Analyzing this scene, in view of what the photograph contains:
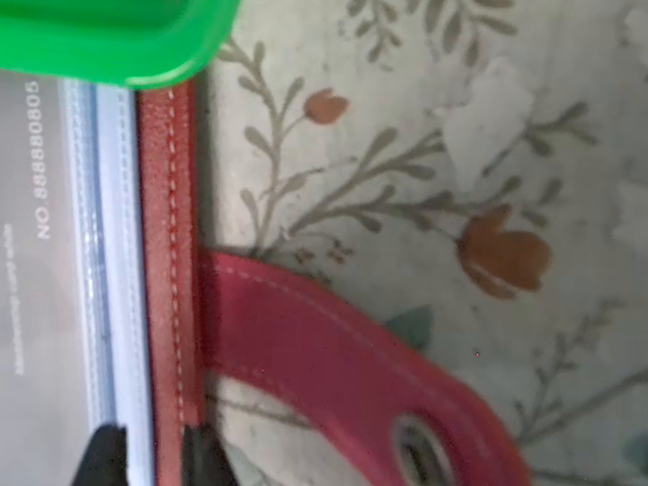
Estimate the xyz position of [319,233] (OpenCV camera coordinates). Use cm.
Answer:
(-0.2, -0.2, 10.6)

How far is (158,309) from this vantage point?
0.107 m

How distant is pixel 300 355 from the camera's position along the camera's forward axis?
0.109m

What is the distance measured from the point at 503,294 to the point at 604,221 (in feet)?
0.055

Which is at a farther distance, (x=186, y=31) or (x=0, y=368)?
(x=0, y=368)

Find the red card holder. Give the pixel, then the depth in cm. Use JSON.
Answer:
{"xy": [174, 241], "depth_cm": 10.4}

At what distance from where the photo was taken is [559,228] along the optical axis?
0.100 meters

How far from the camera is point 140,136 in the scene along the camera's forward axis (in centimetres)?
9.7

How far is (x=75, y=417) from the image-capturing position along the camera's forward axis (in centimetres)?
11.5

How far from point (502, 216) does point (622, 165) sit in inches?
0.64

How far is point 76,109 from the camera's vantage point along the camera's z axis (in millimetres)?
94

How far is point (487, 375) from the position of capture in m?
0.109

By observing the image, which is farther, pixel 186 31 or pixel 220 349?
pixel 220 349

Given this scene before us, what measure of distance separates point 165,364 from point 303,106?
1.94 inches

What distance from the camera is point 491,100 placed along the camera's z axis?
9.5cm

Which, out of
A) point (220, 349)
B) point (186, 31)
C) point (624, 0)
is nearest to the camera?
point (186, 31)

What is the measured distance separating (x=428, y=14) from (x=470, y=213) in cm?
2.9

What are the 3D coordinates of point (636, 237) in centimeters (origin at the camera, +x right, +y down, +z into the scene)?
(4.1, -0.2, 9.9)
